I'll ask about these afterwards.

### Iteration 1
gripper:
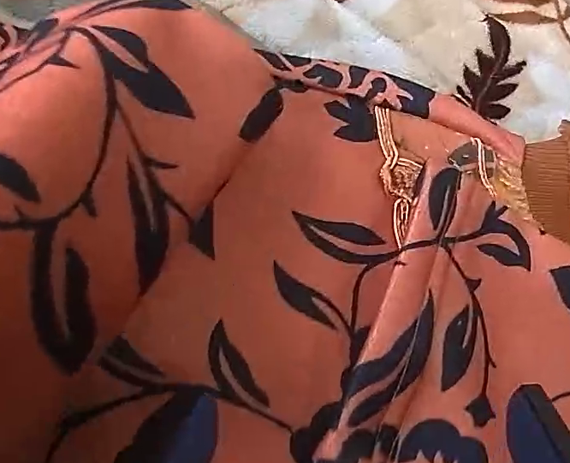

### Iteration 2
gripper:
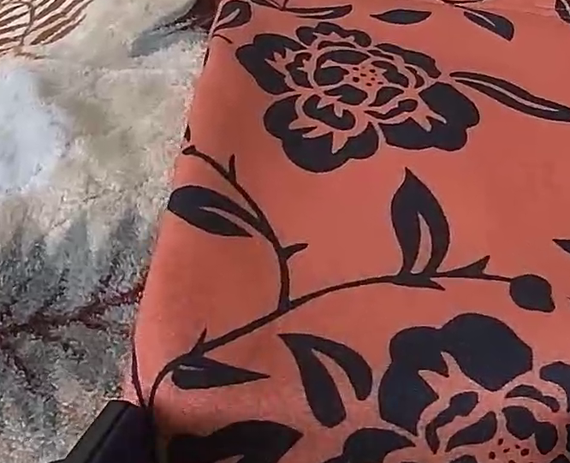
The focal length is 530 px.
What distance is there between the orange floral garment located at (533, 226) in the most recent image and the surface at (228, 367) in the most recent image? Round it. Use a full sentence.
The real-world distance between the orange floral garment located at (533, 226) in the most recent image and the surface at (228, 367) in the most recent image is approximately 3 inches.

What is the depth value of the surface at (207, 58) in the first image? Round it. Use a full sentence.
The camera sees the surface at (207, 58) in the first image at a depth of 5 inches.

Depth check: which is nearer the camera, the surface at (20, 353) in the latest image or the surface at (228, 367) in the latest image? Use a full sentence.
Of the surface at (20, 353) in the latest image and the surface at (228, 367) in the latest image, the camera is closer to the surface at (228, 367) in the latest image.

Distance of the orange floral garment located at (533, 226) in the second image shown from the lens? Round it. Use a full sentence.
Measured from the camera, the orange floral garment located at (533, 226) in the second image shown is 5 inches away.

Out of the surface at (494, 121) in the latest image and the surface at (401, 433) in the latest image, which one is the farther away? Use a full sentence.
Depth comparison of the surface at (494, 121) in the latest image and the surface at (401, 433) in the latest image: the farther is the surface at (494, 121) in the latest image.

